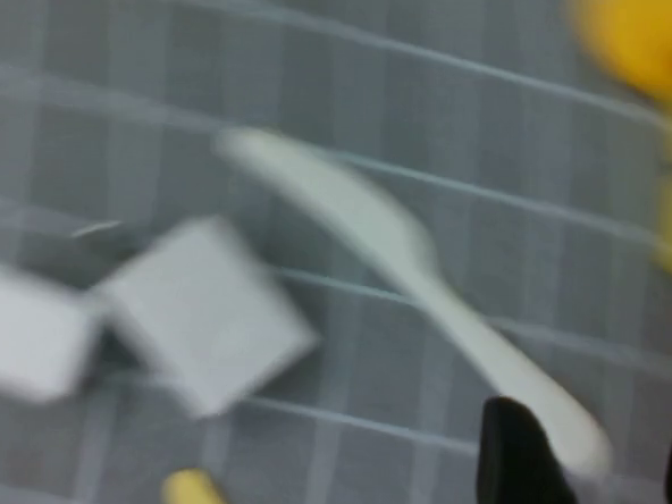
estimated depth of point (537, 379) - 267 mm.
distance between point (65, 10) and point (537, 379) - 219 mm.
point (447, 114) depth (from camera) - 265 mm.
point (378, 451) camera depth - 250 mm.
